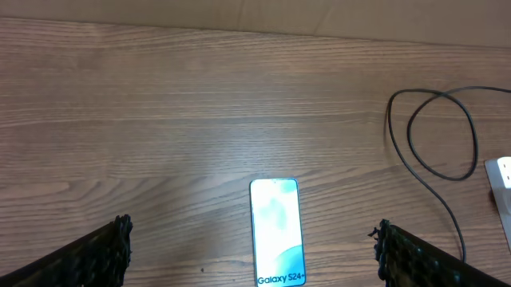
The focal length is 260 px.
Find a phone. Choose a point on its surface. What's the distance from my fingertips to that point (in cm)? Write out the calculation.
Where the fingertips would meet: pixel (253, 235), depth ≈ 9.5 cm
Phone: pixel (279, 257), depth ≈ 37.9 cm
Forward = object depth - fingertip depth = 37.9 - 9.5 = 28.4 cm
Right of the fingertips ≈ 3.5 cm
Down from the fingertips ≈ 13.3 cm
Straight-line distance = sqrt(forward^2 + right^2 + down^2) = sqrt(28.4^2 + 3.5^2 + 13.3^2) = 31.6 cm
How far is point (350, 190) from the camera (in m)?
0.43
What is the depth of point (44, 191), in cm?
34.7
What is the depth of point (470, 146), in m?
0.50
